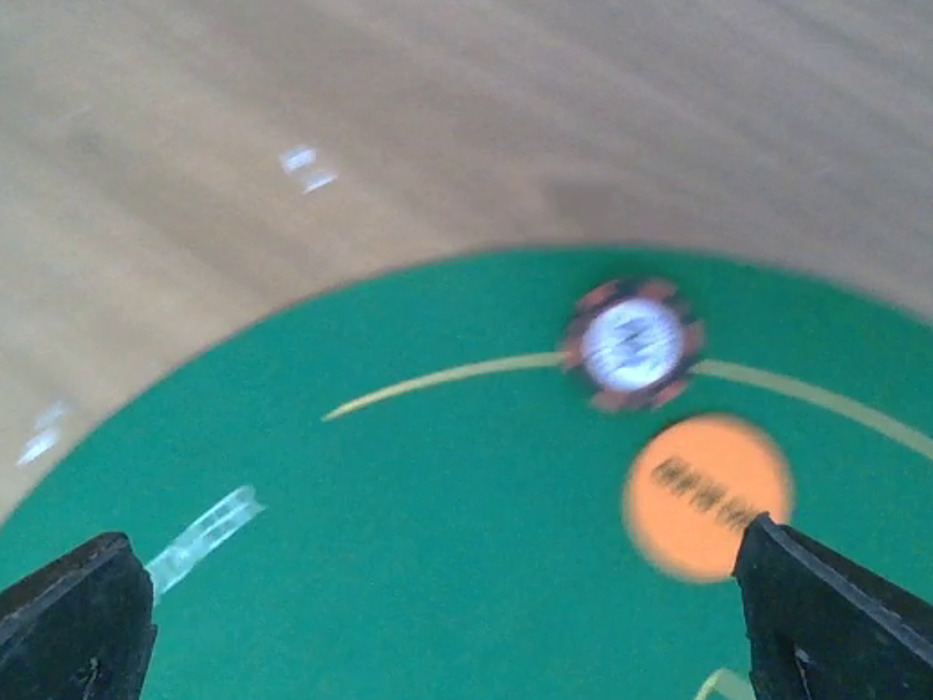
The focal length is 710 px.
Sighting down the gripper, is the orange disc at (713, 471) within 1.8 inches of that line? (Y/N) N
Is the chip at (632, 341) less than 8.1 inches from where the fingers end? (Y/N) Y
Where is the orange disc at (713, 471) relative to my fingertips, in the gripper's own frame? 3.3 inches right, then 2.6 inches down, then 4.1 inches forward
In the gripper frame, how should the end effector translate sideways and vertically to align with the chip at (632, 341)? 2.2 inches right, then 1.0 inches down
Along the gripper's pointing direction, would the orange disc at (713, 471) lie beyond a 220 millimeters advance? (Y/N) N
